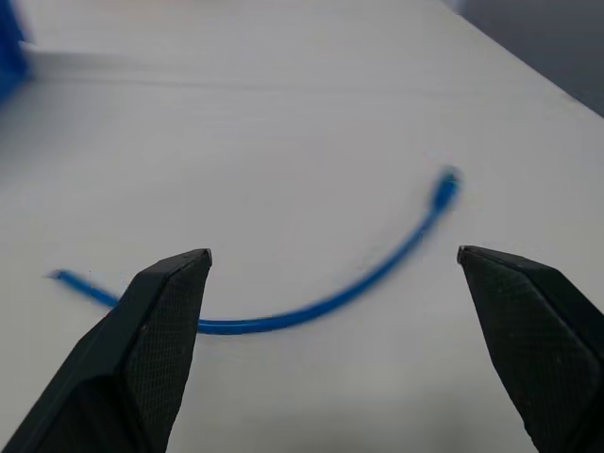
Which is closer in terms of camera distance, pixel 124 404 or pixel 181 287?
pixel 124 404

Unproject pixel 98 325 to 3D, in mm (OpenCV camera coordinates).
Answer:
(-35, 16, 64)

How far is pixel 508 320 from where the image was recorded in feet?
0.258

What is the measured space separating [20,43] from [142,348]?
11.64 inches

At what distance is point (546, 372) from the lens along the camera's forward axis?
0.067 m

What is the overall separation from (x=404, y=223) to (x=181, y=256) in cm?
13.2

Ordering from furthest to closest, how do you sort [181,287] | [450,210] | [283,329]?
1. [450,210]
2. [283,329]
3. [181,287]

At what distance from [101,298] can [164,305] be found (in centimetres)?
9.6

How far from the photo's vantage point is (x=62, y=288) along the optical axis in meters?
0.151

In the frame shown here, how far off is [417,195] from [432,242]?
0.035 meters

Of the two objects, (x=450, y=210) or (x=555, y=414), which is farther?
(x=450, y=210)

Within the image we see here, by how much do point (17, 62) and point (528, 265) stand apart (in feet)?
1.056

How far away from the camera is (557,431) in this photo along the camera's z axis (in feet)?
0.211

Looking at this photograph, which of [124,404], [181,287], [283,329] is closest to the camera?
[124,404]

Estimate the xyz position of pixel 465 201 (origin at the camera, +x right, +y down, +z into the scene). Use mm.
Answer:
(96, -17, 212)

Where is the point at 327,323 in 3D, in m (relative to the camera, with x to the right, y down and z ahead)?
(0.012, 0.037, 0.149)

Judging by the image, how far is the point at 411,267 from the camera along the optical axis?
174 millimetres

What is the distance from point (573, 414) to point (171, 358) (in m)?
0.071

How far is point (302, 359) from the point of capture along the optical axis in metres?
0.137

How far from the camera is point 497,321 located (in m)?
0.083

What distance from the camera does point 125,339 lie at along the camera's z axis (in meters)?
0.060

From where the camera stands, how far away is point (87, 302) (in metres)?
0.147

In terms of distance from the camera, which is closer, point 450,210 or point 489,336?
point 489,336
